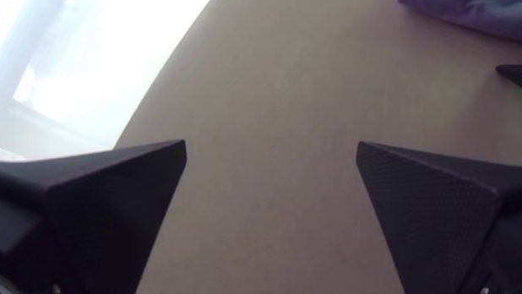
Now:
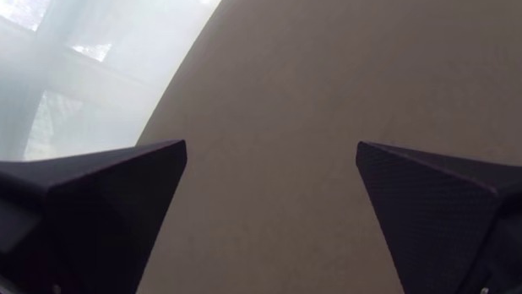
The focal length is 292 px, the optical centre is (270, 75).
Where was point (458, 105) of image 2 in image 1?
hidden
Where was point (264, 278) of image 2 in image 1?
out of view
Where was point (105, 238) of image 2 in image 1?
on the gripper
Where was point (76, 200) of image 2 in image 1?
on the gripper
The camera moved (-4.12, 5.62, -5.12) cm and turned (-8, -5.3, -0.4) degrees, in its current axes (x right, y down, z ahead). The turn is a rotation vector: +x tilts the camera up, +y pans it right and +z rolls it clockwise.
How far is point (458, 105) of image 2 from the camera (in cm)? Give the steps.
Match in image 1: hidden, so can't triangulate
Depth by eye ≈ 23.1 cm
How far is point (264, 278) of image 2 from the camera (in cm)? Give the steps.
Match in image 1: out of view, so can't triangulate
Depth by eye ≈ 26.5 cm
